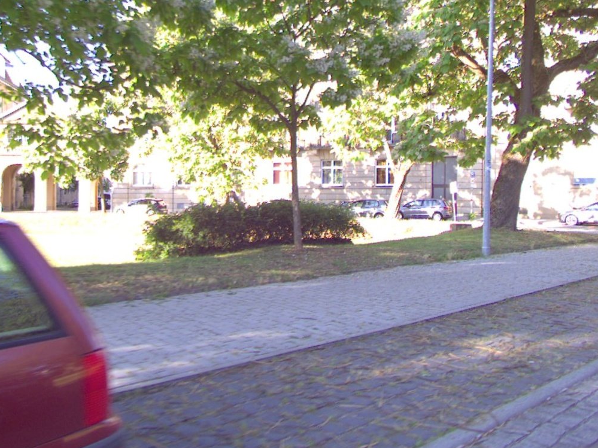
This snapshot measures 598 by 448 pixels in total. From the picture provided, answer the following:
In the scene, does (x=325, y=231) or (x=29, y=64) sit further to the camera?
(x=325, y=231)

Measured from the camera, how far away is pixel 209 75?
10869 mm

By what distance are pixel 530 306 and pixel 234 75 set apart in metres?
6.54

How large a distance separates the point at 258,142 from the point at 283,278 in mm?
25654

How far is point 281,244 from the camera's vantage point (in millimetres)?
12918

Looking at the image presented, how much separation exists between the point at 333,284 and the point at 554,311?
296cm

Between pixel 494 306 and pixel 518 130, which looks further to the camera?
pixel 518 130

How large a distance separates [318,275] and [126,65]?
15.5 ft

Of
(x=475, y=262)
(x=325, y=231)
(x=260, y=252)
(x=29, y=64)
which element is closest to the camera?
(x=29, y=64)

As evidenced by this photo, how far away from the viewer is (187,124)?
32154 millimetres

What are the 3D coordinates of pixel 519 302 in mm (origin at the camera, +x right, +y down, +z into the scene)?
(3053, 1065, 9044)

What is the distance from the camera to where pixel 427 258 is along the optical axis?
13094mm

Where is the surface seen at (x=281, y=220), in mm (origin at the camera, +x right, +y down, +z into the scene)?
(-433, -89, 13987)

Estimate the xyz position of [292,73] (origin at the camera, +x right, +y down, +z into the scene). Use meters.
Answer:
(-0.14, -2.71, 11.09)

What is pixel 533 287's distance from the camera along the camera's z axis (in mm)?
10271

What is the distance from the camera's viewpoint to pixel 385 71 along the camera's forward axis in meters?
11.1

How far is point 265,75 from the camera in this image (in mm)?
11681

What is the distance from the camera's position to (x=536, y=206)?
44.9m

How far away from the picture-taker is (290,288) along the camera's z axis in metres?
9.00

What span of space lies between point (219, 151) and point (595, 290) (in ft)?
80.1

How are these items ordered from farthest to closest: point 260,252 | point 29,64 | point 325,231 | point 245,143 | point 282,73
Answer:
point 245,143 > point 325,231 > point 260,252 > point 282,73 > point 29,64

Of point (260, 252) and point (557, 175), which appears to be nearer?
point (260, 252)

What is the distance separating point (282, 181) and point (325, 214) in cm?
3790
